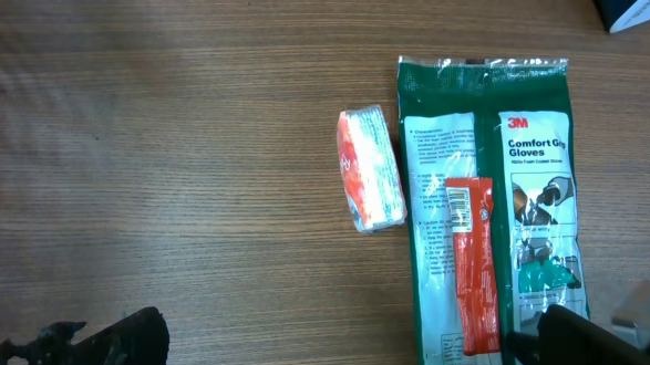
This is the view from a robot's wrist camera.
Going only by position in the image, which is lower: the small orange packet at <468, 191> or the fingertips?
In the image, the fingertips appear lower than the small orange packet at <468, 191>.
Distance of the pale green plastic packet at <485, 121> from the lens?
The camera is separated from the pale green plastic packet at <485, 121> by 26.4 cm.
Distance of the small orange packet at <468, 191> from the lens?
The camera is separated from the small orange packet at <468, 191> by 25.2 cm.
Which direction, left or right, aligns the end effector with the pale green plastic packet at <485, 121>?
Compared with the jaws, the pale green plastic packet at <485, 121> is off to the right.
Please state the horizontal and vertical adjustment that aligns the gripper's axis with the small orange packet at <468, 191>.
To center the small orange packet at <468, 191> on the tool axis, the gripper moves 8.0 cm right and 3.4 cm down.
